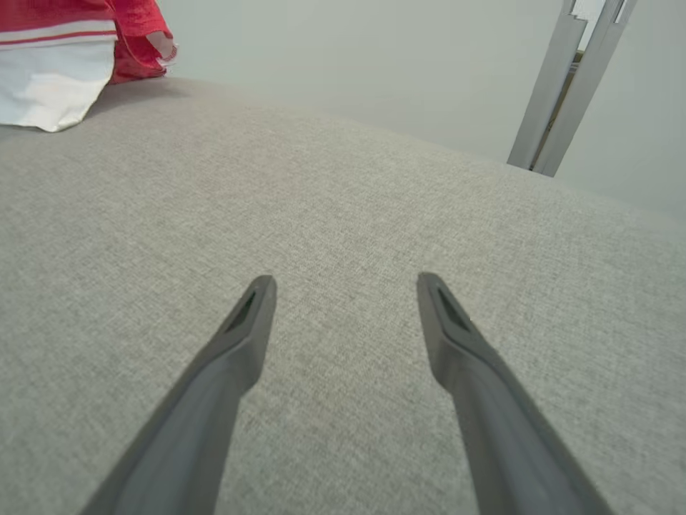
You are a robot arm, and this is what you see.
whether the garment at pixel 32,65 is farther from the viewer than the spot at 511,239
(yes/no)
Yes
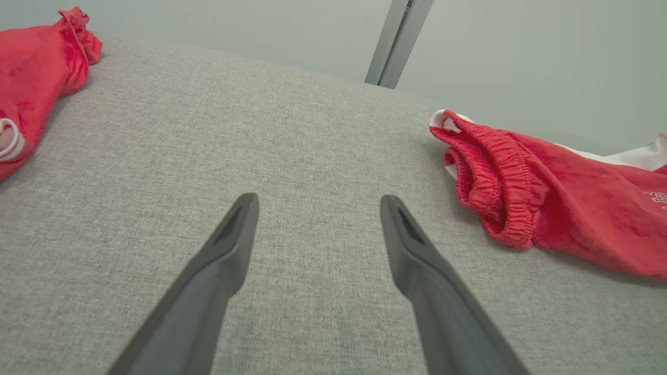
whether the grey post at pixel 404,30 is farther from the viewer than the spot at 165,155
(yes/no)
Yes
